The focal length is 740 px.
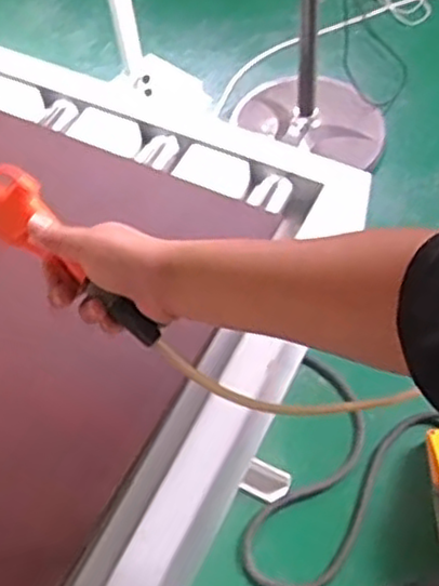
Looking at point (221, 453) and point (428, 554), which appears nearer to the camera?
point (221, 453)

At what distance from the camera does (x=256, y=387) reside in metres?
0.776

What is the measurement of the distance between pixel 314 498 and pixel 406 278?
1.104 meters

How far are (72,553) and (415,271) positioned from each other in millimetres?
403

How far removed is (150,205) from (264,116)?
4.315 ft

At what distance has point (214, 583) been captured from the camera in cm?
142.7

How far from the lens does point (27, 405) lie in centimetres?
71.2

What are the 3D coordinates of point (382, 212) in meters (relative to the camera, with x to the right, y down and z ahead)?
(0.398, -0.202, 1.804)

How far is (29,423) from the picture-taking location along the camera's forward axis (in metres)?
0.708

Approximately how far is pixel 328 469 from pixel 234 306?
1.037 meters

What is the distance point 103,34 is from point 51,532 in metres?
1.913

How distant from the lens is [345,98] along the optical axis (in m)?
2.044

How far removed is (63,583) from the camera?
676 mm

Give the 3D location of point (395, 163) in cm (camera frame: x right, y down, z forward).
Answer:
(46.4, -34.4, 192.7)

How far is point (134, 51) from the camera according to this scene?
1961mm

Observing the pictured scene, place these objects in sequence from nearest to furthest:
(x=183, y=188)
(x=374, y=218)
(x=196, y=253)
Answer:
(x=196, y=253) < (x=183, y=188) < (x=374, y=218)

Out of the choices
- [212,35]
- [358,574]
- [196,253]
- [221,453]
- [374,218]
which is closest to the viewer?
[196,253]

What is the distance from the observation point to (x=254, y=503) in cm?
150.6

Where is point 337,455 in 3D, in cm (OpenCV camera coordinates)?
(23.4, 31.3, 151.8)

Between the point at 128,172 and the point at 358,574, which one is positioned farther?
the point at 358,574

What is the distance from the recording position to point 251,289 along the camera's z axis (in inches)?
21.32

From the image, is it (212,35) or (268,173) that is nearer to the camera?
(268,173)

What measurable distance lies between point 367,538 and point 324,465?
15.1 centimetres
